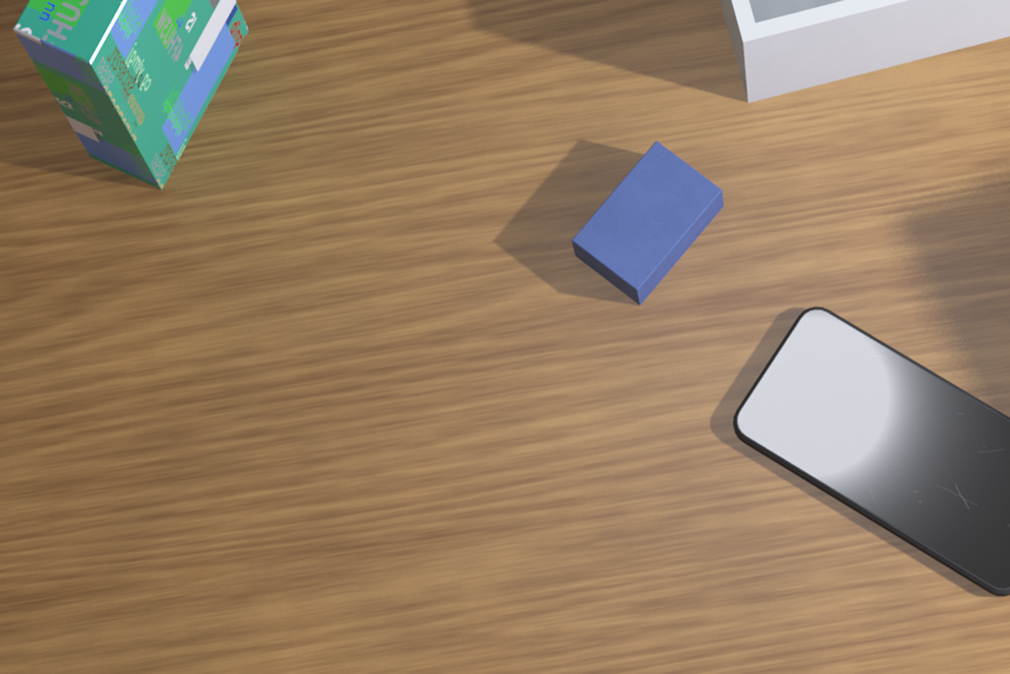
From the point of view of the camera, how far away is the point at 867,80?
162.9 centimetres

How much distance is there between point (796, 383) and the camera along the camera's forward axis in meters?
1.584

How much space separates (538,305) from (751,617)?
16.8 centimetres

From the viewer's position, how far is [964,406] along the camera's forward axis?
1.575m

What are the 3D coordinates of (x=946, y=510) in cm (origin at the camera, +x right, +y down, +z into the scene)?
(18.8, 7.4, 156.3)

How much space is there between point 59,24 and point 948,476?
42.1 centimetres

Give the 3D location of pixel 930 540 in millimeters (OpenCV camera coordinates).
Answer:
(181, 86, 1560)

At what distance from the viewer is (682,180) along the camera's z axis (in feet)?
5.249

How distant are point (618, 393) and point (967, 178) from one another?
18.1cm

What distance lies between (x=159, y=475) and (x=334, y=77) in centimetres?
19.8

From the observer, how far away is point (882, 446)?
157.3 centimetres

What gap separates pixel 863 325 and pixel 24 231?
37.7cm

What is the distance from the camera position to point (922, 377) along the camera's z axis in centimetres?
158.0

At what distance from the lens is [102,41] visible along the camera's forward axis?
1.495m

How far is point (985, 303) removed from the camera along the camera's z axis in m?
1.595

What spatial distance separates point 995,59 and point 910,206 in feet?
0.256

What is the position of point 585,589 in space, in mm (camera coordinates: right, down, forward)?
(34, 109, 1576)

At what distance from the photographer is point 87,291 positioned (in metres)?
1.635
